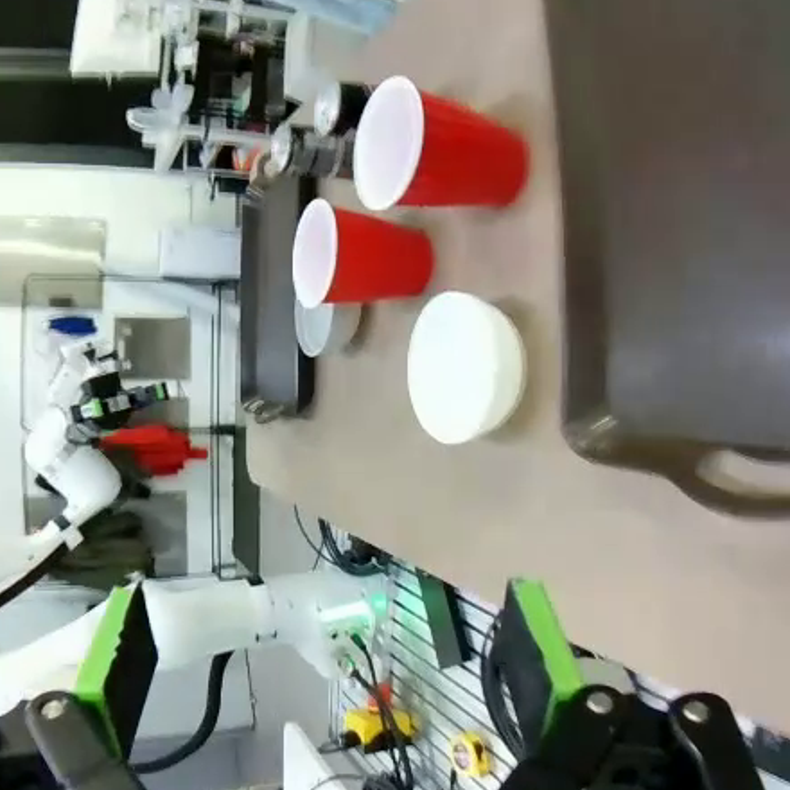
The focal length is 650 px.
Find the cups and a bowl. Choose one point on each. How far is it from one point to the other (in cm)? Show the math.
Cups: at (442, 151), depth ≈ 40.1 cm
Bowl: at (465, 370), depth ≈ 45.1 cm
Offset across the image ≈ 14.4 cm
Depth offset = 45.1 − 40.1 = 5.0 cm
Straight-line distance = √(offset across the image² + depth offset²) = √(14.4² + 5.0²) = 15.2 cm
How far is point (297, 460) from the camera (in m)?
0.919
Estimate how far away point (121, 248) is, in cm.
394.2
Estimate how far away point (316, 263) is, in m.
0.555
